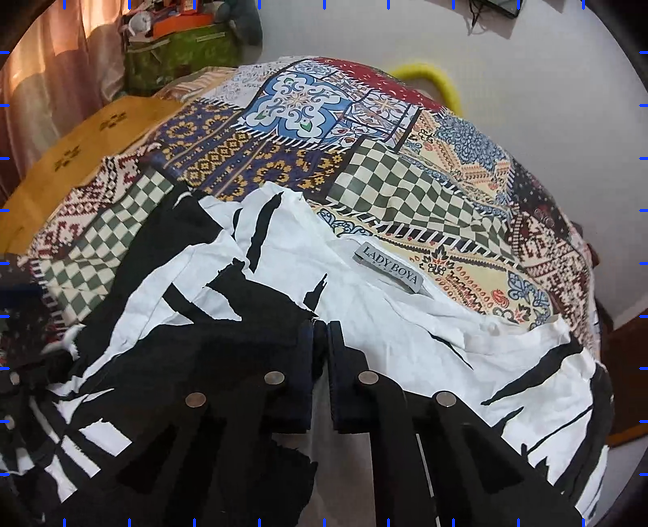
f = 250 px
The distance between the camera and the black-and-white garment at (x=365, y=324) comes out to 4.8 in.
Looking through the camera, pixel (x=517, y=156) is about 30.9 in away.
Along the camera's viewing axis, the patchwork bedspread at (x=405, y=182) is 9.2 in out.
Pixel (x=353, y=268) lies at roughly 5.9 in from the camera.
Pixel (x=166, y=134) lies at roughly 9.8 in from the camera.
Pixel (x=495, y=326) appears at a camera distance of 4.5 in.
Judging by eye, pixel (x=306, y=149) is 10.2 in from the camera.
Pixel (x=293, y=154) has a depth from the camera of 10.3 in.
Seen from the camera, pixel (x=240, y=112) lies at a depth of 11.5 in.
